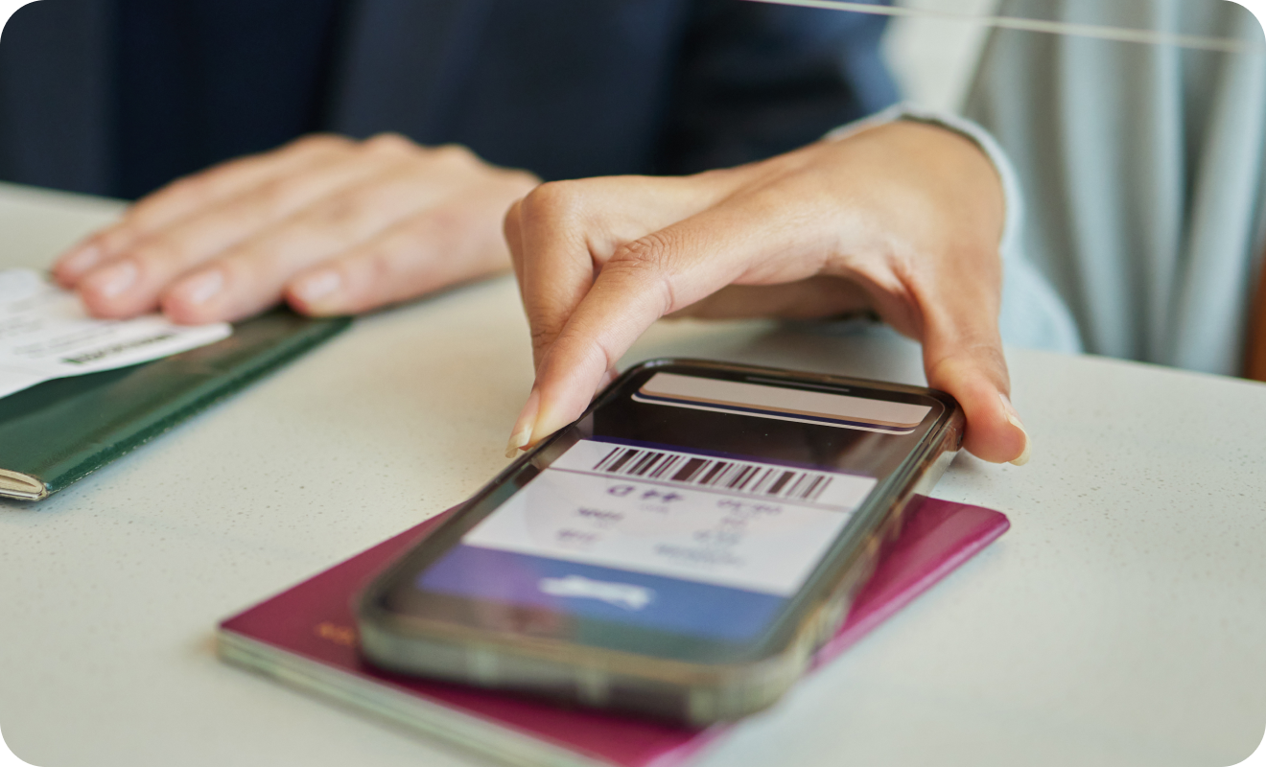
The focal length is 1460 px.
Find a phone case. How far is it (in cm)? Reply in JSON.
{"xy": [666, 673], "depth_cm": 25.8}
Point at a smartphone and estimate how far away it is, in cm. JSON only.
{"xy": [666, 542], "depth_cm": 30.0}
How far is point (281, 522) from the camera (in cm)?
34.8
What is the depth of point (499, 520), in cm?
31.0
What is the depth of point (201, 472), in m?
0.38
